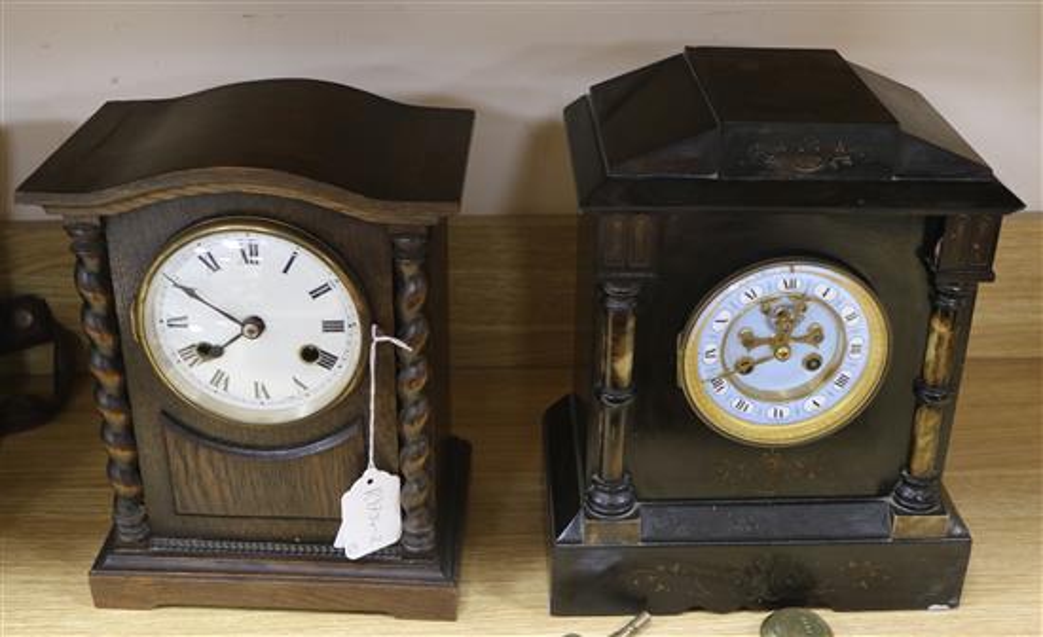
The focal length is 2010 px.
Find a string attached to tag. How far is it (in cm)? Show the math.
Location: (372, 484)
Opposite edges: (366, 554), (380, 330)
Apparent span = √((380 − 366)² + (554 − 330)²) = 224 px
Real span ≈ 14.2 cm
Depth = focal length × real span / apparent span = 2010 × 14.2 / 224 = 127.4 cm
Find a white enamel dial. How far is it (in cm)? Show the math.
Location: (251, 323)
Opposite edges: (143, 283), (361, 363)
Apparent span = √((361 − 143)² + (363 − 283)²) = 232 px
Real span ≈ 14.1 cm
Depth = focal length × real span / apparent span = 2010 × 14.1 / 232 = 122.2 cm
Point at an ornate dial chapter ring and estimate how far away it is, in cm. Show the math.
Location: (784, 353)
Opposite edges: (681, 387), (884, 317)
Apparent span = √((884 − 681)² + (387 − 317)²) = 215 px
Real span ≈ 13.3 cm
Depth = focal length × real span / apparent span = 2010 × 13.3 / 215 = 124.3 cm
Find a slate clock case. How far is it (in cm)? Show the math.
Location: (765, 340)
Opposite edges: (731, 609), (799, 52)
Apparent span = √((799 − 731)² + (609 − 52)²) = 561 px
Real span ≈ 34.9 cm
Depth = focal length × real span / apparent span = 2010 × 34.9 / 561 = 125.0 cm
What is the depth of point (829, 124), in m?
1.19
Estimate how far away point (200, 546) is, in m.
1.30
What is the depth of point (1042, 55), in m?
1.47
